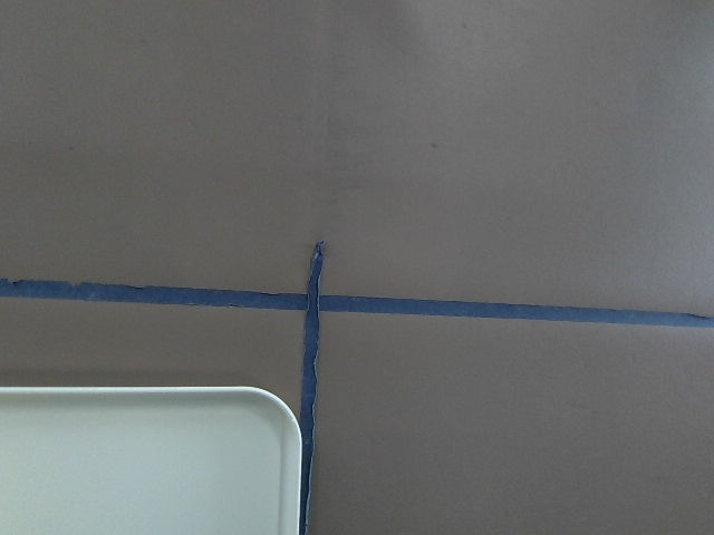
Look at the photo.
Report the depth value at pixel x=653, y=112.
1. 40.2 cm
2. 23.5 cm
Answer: 1.
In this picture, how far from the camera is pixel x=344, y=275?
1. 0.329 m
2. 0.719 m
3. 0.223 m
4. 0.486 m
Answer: 1.
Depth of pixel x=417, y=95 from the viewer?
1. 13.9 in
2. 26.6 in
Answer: 1.
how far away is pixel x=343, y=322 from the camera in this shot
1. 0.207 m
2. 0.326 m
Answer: 2.
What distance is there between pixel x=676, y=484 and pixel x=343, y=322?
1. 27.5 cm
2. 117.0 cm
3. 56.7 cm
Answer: 1.
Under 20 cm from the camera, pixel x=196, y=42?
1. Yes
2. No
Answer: 2.
